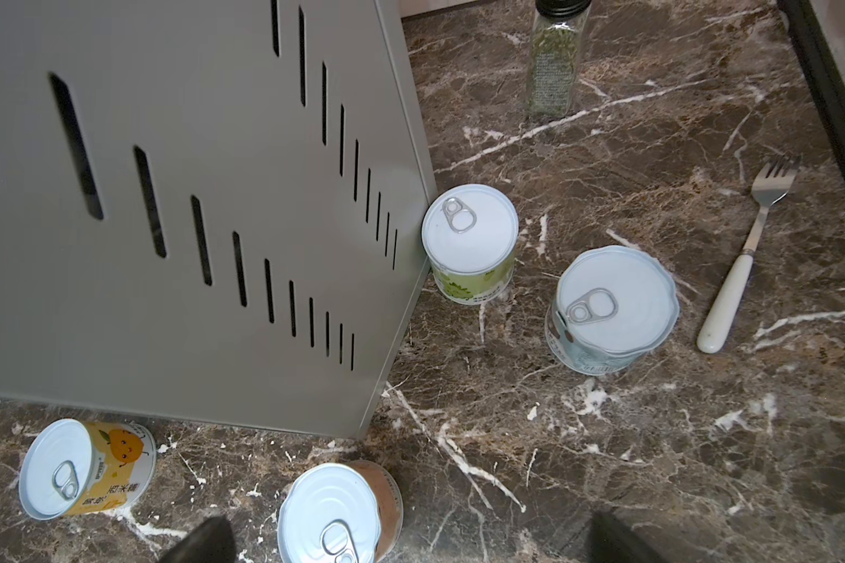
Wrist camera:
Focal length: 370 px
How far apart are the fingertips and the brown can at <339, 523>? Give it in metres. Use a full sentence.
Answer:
The Euclidean distance from the gripper fingertips to the brown can at <339, 523> is 0.175 m.
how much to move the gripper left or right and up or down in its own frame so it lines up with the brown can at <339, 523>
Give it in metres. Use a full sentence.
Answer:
In the gripper frame, pointing the fingers straight at the brown can at <339, 523> calls for a shift of 0.045 m left and 0.134 m down.
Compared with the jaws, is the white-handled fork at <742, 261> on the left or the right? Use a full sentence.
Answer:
Horizontally, the white-handled fork at <742, 261> is offset from the gripper to the right.
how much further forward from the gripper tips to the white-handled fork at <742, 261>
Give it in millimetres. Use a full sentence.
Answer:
The approach-axis offset between the TCP and the white-handled fork at <742, 261> is 212 mm.
